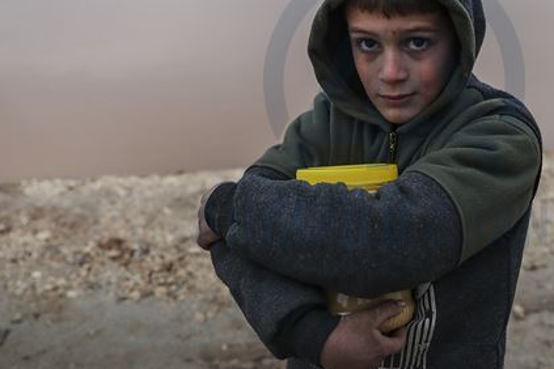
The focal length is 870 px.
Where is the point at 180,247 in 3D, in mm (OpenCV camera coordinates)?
(-484, 317, 4587)

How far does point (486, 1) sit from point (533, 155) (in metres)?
0.46

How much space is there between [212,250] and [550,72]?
711 centimetres

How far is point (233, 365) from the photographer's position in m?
3.59

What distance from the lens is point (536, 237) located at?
443 cm

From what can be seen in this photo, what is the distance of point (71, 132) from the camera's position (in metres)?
7.16

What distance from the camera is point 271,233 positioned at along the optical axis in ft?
4.08

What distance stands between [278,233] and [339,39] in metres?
0.48

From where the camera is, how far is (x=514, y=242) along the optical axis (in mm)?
1393

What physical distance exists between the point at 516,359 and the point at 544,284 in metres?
0.67

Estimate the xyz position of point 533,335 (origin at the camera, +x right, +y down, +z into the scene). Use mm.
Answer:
(1077, 637, 3604)

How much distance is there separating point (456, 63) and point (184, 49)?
8.29 m

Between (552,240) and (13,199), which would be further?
(13,199)

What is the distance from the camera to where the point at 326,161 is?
5.22 feet

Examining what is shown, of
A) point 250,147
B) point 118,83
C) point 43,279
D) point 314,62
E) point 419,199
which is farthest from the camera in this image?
point 118,83

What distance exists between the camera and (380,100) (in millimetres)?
1462

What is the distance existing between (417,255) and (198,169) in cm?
505

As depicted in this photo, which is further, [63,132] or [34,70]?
[34,70]

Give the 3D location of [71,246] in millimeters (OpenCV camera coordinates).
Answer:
(-1033, 307, 4657)

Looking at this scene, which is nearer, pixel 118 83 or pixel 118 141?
pixel 118 141

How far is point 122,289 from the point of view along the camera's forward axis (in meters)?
4.25

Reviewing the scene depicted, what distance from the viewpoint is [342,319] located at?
131 cm

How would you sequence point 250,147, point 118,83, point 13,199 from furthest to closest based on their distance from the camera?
1. point 118,83
2. point 250,147
3. point 13,199
